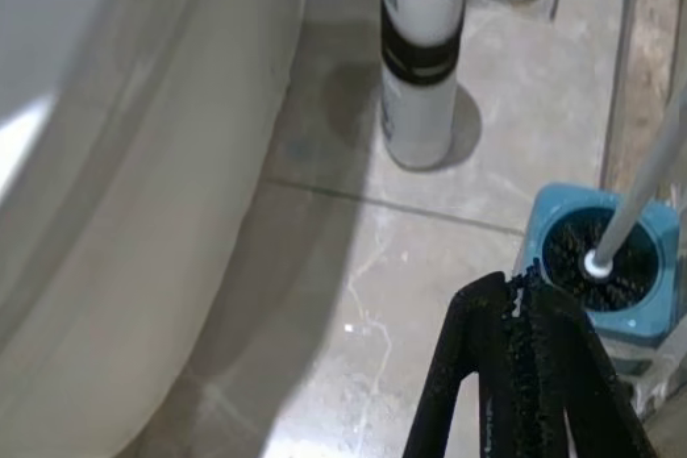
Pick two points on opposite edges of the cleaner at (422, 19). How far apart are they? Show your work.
Actual size ≈ 5.8 cm
Edge pixels: (381, 19), (463, 19)
Apparent size = 463 - 381 = 82 px
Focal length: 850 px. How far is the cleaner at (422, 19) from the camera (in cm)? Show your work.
Depth = focal length × actual size / apparent size = 850 × 5.8 / 82 = 60.1 cm
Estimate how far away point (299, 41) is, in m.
0.770
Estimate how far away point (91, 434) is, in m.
0.606
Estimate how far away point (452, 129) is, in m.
0.717
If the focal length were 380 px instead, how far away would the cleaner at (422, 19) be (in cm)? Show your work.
Depth = focal length × actual size / apparent size = 380 × 5.8 / 82 = 26.9 cm
